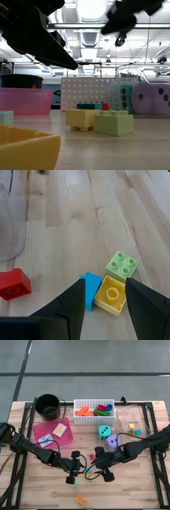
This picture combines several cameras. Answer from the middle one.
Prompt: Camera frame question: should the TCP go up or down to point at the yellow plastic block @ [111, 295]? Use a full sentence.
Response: In the camera picture, the vertical way to aim at the yellow plastic block @ [111, 295] is down.

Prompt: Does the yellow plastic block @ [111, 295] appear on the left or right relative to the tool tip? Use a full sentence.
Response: The lateral correction needed for the yellow plastic block @ [111, 295] is to the right.

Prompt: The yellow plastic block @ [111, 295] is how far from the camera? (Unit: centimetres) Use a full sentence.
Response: In camera coordinates, the yellow plastic block @ [111, 295] has a depth of 17 cm.

